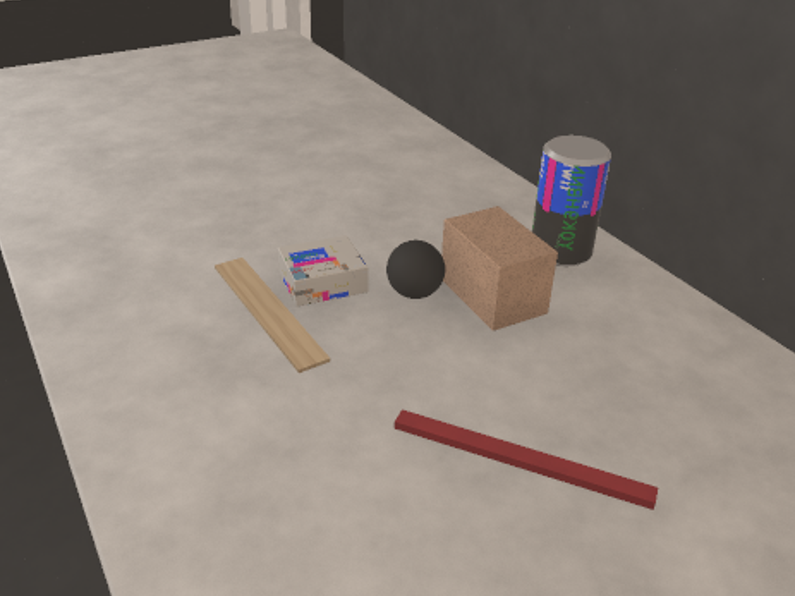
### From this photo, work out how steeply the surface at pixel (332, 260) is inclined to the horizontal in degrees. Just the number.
0

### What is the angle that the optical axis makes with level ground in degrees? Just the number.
35

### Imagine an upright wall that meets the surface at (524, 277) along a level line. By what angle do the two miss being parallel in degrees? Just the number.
0

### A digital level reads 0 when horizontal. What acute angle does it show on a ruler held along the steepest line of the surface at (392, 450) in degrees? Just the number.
0

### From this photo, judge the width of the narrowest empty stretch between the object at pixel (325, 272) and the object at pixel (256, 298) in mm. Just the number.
10

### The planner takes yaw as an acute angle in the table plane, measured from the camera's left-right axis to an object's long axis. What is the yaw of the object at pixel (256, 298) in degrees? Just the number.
57

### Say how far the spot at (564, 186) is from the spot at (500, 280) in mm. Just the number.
138

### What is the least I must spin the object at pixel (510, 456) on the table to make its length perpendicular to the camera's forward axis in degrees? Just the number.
22

